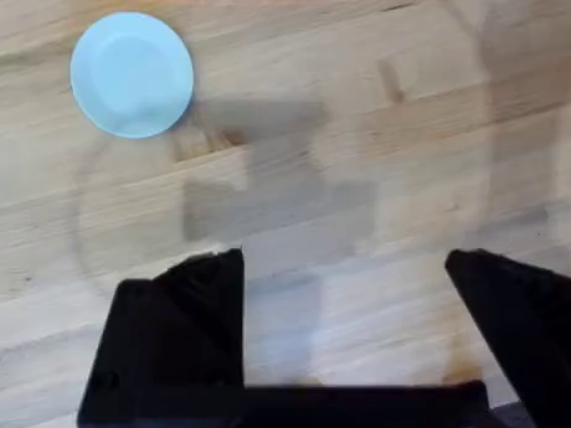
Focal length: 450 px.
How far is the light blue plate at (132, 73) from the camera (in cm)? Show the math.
Real span ~ 11.4 cm
Edges: (71, 75), (193, 75)
Span in the image = 193 - 71 = 122 px
Distance = focal length * real span / span in the image = 450 * 11.4 / 122 = 42.0 cm
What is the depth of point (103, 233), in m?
0.457
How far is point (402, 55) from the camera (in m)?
0.449
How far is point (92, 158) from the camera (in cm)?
44.5
